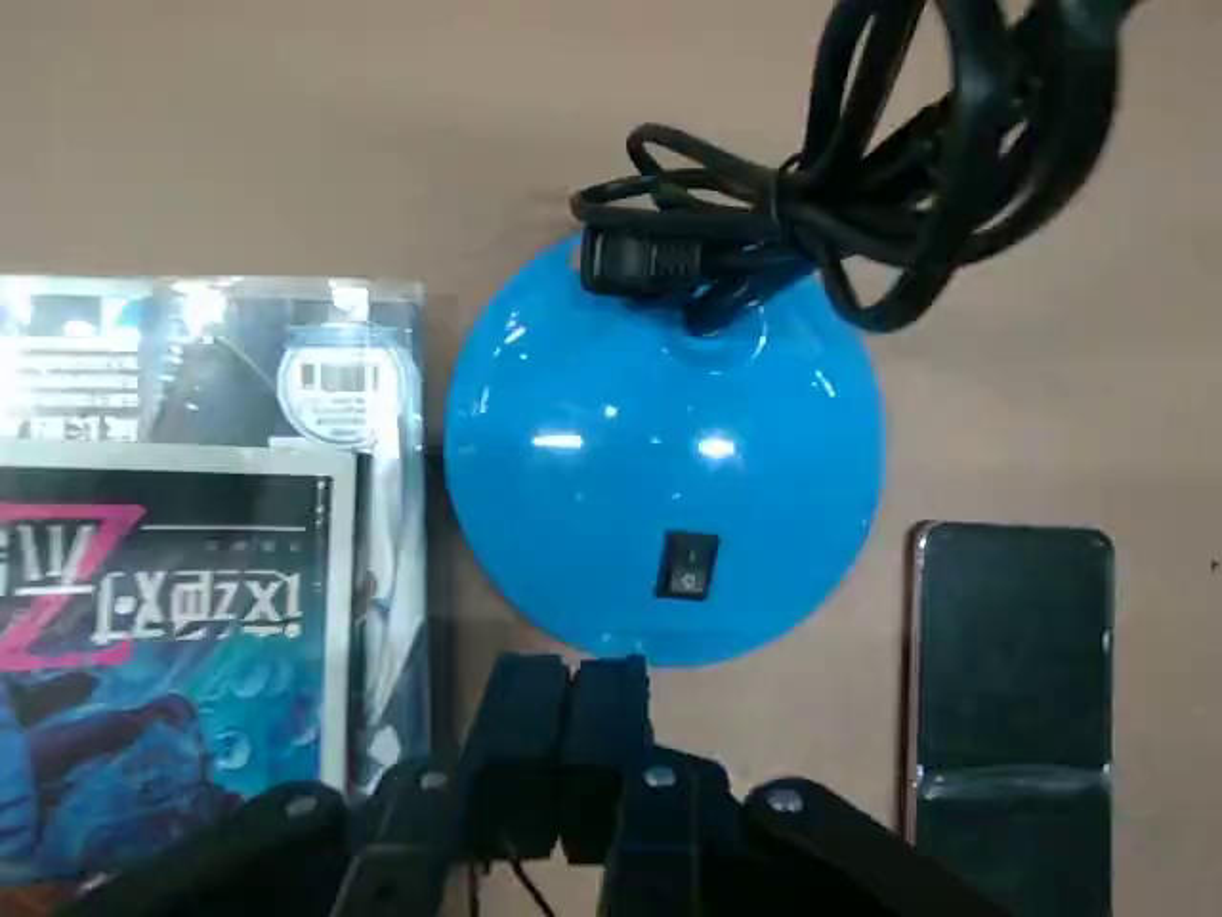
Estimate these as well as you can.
Question: How broad is the small black switch?
Answer: 1.4 centimeters

Question: Which is closest to the camera between the black phone and the blue-pictured leaflet?
Answer: the blue-pictured leaflet

Question: Roughly how far is the blue-pictured leaflet seen at (172,572) from the black phone seen at (1012,669) in the actual scene?
Answer: 25.9 centimeters

Question: Give the depth of the small black switch relative to the camera.
Answer: 19.9 centimeters

